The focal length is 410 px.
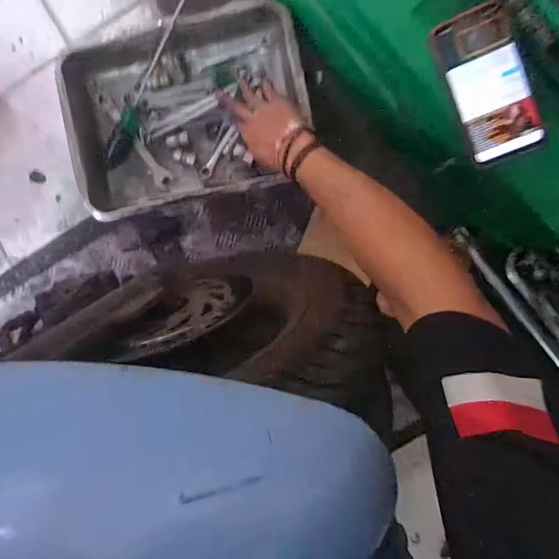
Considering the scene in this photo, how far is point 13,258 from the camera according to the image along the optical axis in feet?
2.33

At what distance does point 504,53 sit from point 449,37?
6.0 cm

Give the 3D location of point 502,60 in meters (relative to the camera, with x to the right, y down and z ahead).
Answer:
(0.241, -0.240, 0.438)

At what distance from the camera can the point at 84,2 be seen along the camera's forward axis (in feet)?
2.15

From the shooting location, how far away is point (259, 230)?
0.70m

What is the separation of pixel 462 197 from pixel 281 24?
1.287 feet

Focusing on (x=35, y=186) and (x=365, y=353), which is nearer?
(x=365, y=353)

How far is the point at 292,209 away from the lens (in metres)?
0.70

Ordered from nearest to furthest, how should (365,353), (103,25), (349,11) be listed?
(365,353)
(349,11)
(103,25)

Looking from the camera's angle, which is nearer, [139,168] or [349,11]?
[349,11]

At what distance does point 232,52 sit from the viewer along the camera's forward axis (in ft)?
2.15

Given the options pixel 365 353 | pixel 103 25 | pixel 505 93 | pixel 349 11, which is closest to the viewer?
pixel 365 353

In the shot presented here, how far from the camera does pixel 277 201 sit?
697 millimetres

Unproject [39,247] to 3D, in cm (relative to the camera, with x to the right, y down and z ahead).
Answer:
(-43.0, -5.8, 70.5)

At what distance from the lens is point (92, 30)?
2.140 ft

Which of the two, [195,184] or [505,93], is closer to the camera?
[505,93]

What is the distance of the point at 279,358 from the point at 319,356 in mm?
32

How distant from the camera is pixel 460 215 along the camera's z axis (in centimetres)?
65.4

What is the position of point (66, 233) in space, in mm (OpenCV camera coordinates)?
(-377, -83, 697)

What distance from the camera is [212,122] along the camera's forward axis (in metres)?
0.67

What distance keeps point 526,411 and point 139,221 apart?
611 mm

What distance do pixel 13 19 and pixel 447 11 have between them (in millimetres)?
697

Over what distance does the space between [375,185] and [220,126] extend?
14.45 inches
